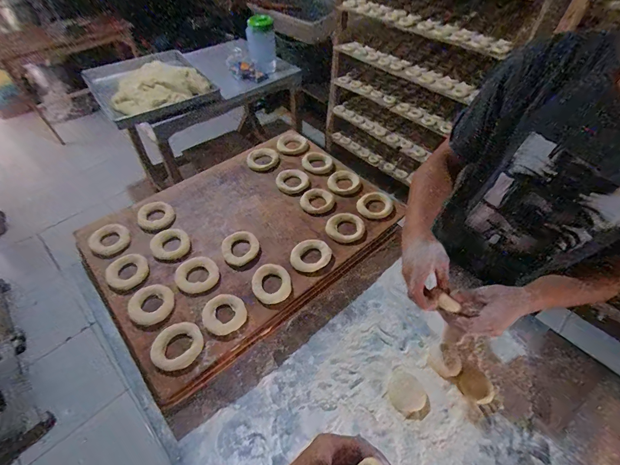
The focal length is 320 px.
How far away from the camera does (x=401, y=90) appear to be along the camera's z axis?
1675 millimetres

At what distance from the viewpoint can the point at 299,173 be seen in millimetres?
791

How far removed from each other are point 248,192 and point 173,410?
1.506 ft

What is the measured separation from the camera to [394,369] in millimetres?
562

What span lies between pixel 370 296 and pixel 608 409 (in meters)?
0.413

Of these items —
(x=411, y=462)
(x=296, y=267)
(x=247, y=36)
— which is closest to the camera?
(x=411, y=462)

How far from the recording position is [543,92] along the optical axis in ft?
1.643

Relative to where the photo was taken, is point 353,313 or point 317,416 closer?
point 317,416

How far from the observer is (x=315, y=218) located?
2.351ft

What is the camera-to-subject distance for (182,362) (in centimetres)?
51.7

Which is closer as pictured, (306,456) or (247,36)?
(306,456)

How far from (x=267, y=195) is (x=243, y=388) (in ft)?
1.349

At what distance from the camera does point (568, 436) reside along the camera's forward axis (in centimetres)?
50.4

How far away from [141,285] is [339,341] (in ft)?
1.255

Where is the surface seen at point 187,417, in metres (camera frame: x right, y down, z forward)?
(-0.196, 0.296, 0.516)

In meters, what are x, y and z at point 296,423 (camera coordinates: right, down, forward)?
(-0.022, 0.304, 0.514)

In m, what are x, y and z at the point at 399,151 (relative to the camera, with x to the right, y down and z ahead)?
(0.495, -0.450, 1.787)

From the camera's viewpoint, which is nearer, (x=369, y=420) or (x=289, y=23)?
(x=369, y=420)

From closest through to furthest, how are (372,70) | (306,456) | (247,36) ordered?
(306,456), (247,36), (372,70)

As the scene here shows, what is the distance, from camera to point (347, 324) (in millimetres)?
618

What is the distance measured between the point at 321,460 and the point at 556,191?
534mm

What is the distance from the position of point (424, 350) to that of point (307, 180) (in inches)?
17.61

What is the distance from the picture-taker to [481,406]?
20.68 inches
